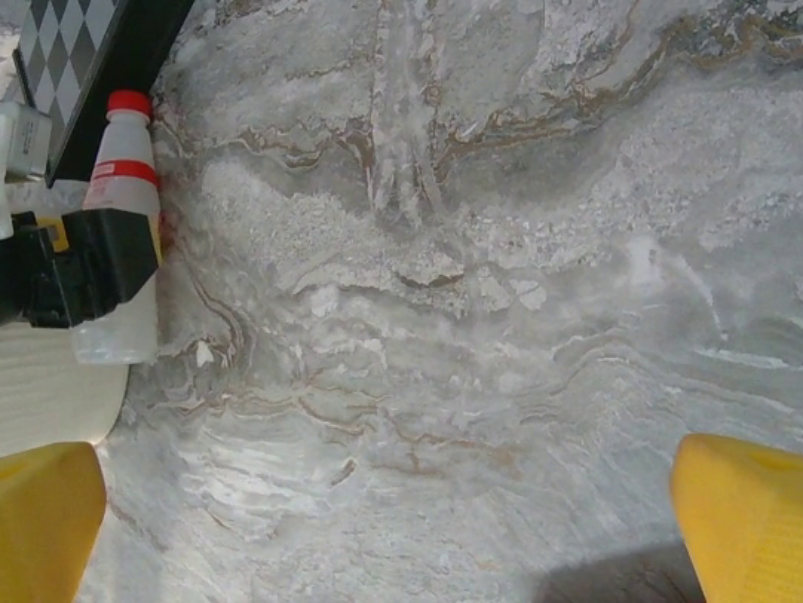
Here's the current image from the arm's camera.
| axial distance tip to the red cap | 385 mm. |
| axial distance tip to the tall bottle | 335 mm. |
| end effector lateral offset to the tall bottle | Left by 190 mm. |
| hand lateral shift for the red cap | Left by 202 mm. |
